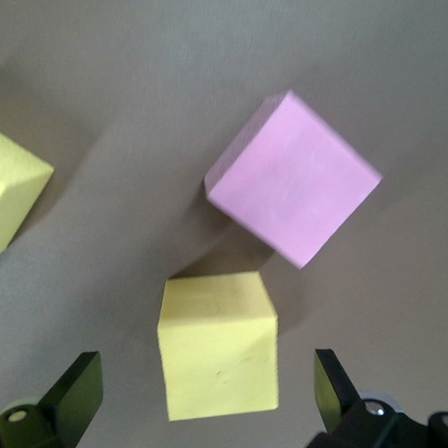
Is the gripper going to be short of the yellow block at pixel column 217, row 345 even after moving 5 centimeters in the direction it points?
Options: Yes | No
No
